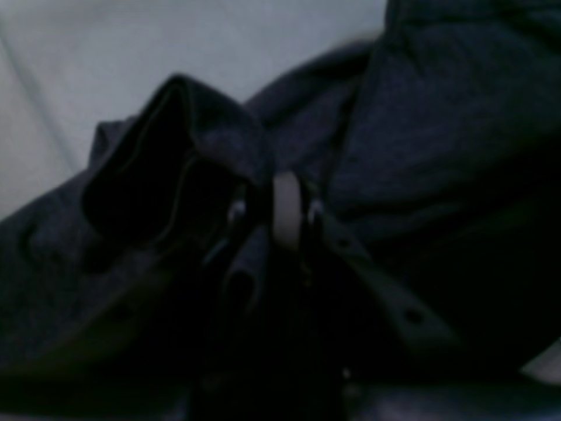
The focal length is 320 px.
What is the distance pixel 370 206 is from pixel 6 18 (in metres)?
0.29

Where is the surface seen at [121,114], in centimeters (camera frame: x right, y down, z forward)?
(-10.4, -6.3, 20.4)

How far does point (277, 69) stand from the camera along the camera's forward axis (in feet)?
0.69

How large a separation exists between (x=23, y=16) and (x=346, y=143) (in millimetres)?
251

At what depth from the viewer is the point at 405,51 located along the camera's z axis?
17.9 centimetres

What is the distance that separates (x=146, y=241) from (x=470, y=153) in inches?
6.57

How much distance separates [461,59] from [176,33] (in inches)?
7.08

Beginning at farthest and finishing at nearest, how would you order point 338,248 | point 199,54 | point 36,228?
point 199,54 → point 36,228 → point 338,248

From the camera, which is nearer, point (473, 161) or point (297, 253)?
point (297, 253)

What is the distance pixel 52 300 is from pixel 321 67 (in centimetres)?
18.4

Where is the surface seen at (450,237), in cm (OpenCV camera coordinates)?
(8.5, 1.3, 16.3)

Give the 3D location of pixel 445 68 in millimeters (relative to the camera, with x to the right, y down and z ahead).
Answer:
(90, -78, 178)

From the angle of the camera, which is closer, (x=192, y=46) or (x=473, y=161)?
(x=473, y=161)

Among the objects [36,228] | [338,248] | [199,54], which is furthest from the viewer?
[199,54]

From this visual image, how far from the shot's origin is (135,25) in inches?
8.55

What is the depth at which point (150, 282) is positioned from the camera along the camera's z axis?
0.243 feet

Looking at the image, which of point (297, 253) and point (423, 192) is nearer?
point (297, 253)

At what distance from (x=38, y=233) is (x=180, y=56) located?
5.51 inches

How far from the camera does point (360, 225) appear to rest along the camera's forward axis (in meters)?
0.16

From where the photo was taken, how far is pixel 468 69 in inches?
7.03

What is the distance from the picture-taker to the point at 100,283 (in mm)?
149

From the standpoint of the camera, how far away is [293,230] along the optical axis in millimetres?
108

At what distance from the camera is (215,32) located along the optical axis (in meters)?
0.21
